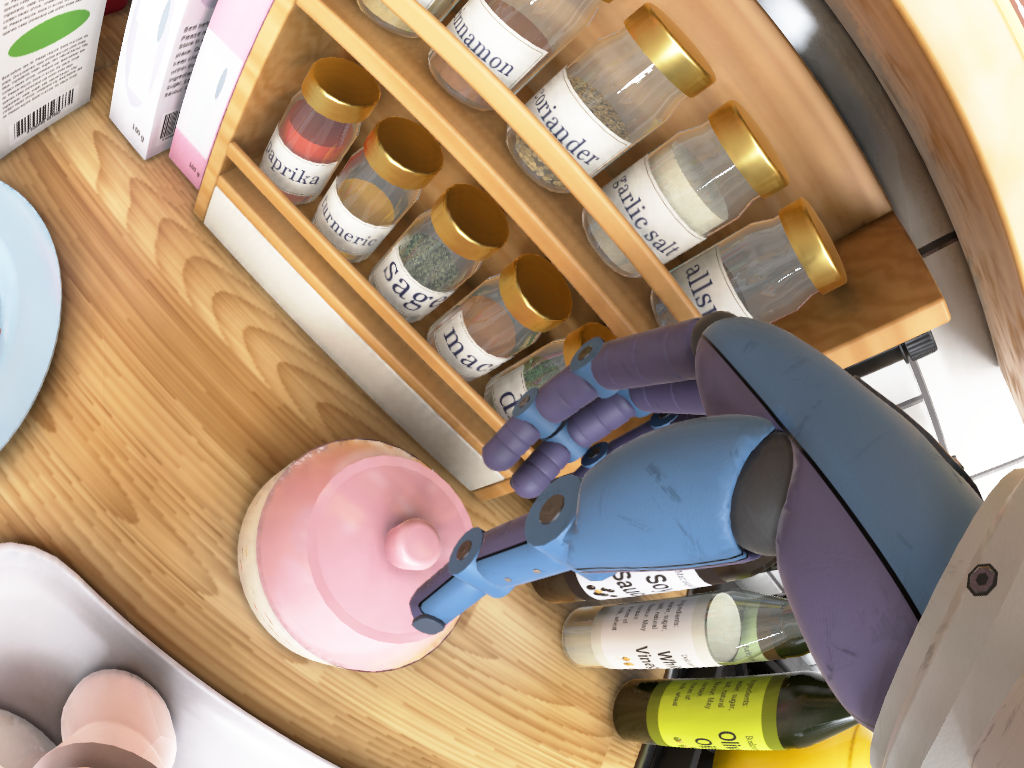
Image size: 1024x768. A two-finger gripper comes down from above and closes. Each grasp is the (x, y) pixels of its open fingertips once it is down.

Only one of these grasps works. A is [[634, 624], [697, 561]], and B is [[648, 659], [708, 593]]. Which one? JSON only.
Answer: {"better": "B", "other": "slips"}

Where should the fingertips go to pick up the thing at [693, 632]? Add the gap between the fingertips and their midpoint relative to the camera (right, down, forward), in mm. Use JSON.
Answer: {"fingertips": [[669, 686], [696, 582]], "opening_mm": 81, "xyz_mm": [115, 166, 308]}

